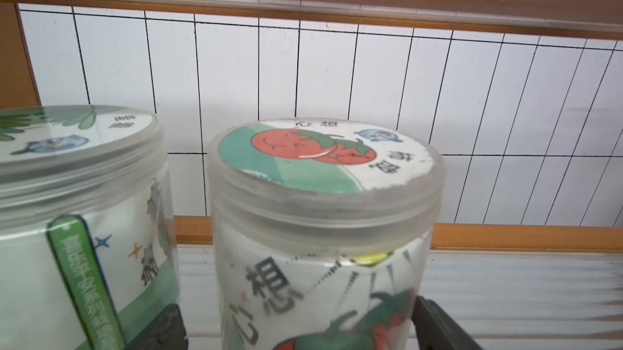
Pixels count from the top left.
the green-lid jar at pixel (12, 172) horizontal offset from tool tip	7 cm to the left
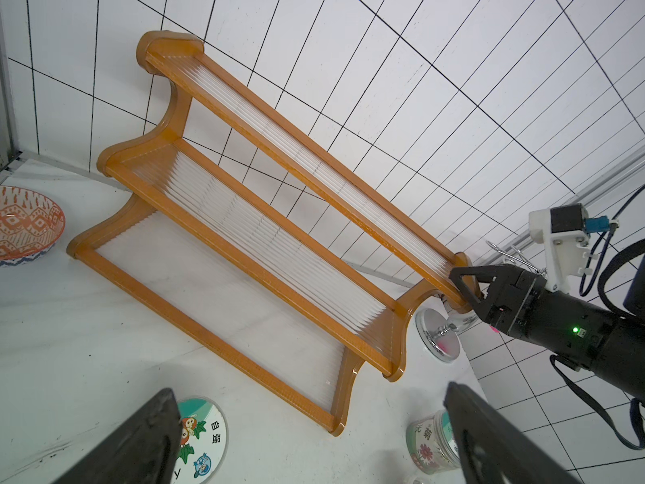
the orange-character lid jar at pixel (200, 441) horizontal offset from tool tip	11 cm to the left
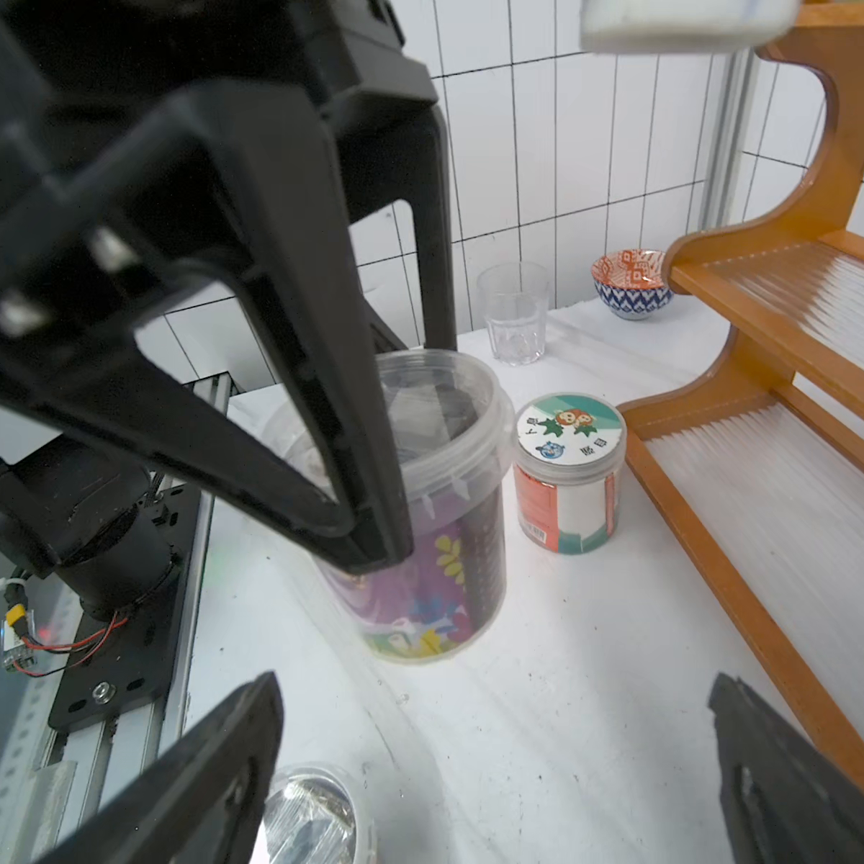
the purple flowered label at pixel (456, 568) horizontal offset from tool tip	1 cm to the left
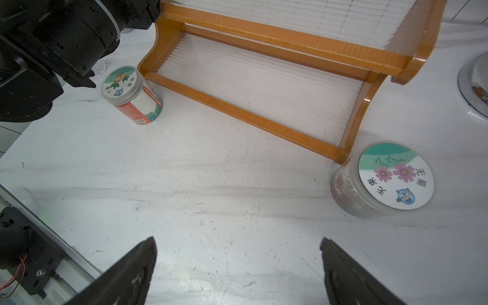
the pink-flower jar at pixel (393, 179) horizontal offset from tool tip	18 cm to the right
